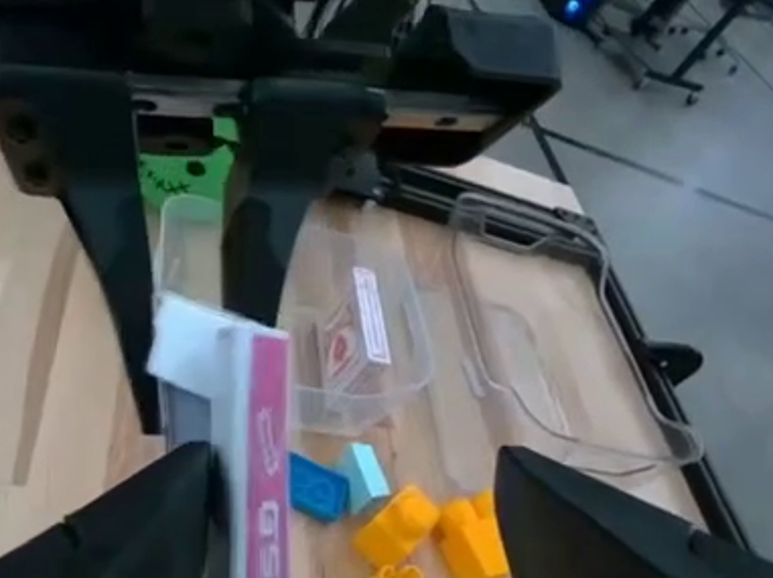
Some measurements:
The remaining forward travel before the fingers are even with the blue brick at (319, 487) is 29.8 centimeters.
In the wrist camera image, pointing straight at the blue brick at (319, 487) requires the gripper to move down.
